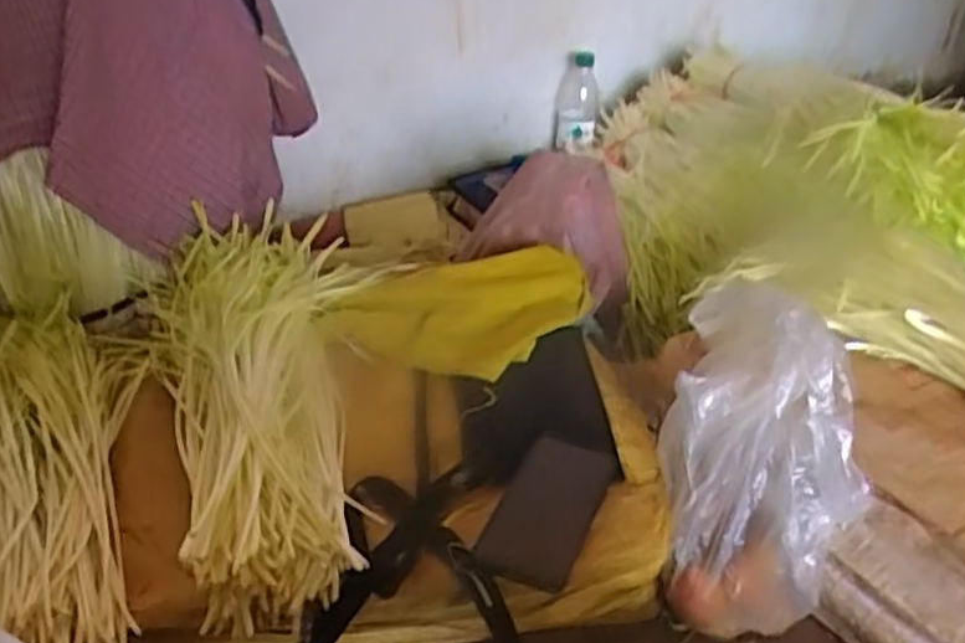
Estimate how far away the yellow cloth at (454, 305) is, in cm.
90.9
